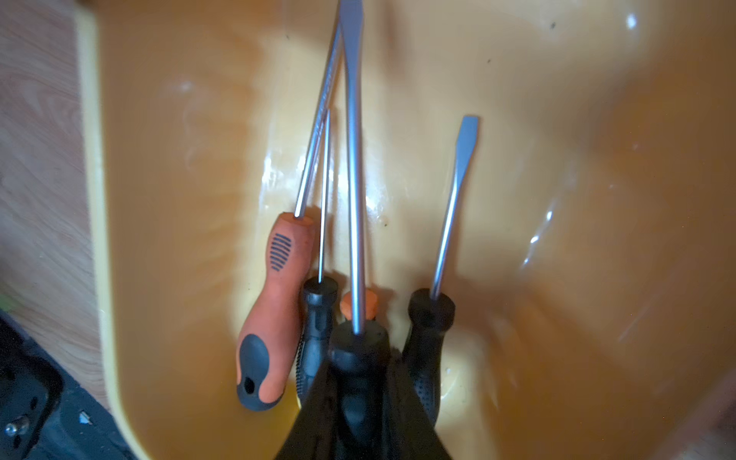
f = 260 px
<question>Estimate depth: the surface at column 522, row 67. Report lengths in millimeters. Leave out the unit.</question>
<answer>92</answer>
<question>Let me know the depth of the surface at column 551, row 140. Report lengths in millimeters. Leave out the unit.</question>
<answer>96</answer>
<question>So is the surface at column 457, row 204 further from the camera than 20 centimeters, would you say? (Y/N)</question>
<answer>N</answer>
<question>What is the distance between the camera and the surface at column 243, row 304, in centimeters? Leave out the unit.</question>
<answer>13.8</answer>
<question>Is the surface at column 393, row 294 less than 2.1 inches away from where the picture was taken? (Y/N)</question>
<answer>N</answer>
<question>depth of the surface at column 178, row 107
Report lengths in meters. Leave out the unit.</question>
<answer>0.083</answer>
